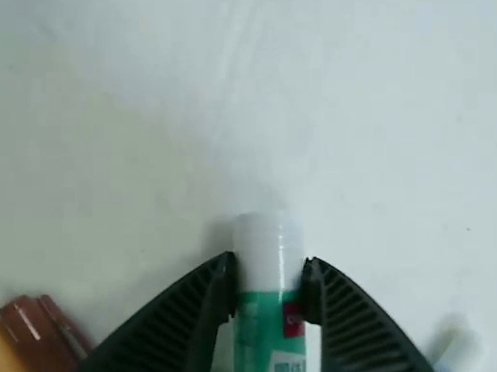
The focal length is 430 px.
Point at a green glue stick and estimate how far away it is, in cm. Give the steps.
Pixel: (269, 328)
Edges: (234, 323), (303, 323)
Size in pixels = 303 - 234 = 69 px
Actual size ≈ 2.0 cm
Depth = focal length · actual size / size in pixels = 430 · 2.0 / 69 = 12.5 cm
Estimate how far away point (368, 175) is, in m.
0.145
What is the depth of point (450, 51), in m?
0.146
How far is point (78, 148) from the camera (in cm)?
12.7
